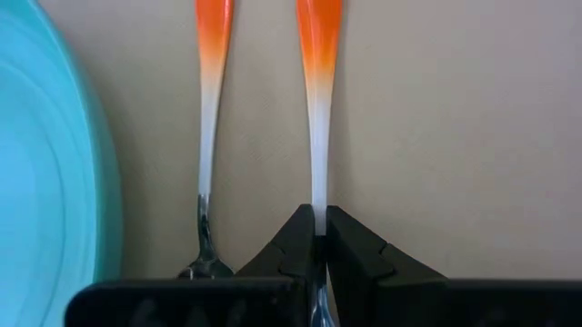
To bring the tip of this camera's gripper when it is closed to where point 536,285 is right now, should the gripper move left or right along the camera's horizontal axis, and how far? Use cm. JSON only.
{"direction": "right", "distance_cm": 1.9}

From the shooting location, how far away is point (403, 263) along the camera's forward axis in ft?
0.210

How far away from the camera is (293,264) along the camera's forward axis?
6.3cm

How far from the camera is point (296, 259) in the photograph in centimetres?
6.6

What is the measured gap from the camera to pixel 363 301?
2.49 inches

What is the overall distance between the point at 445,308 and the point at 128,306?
0.039 meters

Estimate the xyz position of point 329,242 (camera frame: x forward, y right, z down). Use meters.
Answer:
(0.089, 0.011, 0.023)

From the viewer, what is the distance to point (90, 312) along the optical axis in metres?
0.036

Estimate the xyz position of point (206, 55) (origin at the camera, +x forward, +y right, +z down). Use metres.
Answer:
(0.128, -0.038, -0.049)

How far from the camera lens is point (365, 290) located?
6.2 centimetres

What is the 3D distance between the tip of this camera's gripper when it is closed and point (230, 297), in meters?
0.076

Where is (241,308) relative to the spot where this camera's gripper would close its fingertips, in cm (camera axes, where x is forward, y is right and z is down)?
(-7.4, -1.7, -0.2)

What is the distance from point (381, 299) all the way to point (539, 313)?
23mm

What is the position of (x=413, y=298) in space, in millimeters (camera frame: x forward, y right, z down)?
(43, 17, 19)

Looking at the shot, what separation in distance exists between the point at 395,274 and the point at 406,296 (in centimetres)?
1.5

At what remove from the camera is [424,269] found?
0.062m

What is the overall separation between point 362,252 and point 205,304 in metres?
0.043

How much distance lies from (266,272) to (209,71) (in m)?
0.097

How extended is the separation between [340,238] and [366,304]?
0.067 ft

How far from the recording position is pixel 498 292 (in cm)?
3.5

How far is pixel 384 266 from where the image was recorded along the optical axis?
63 millimetres
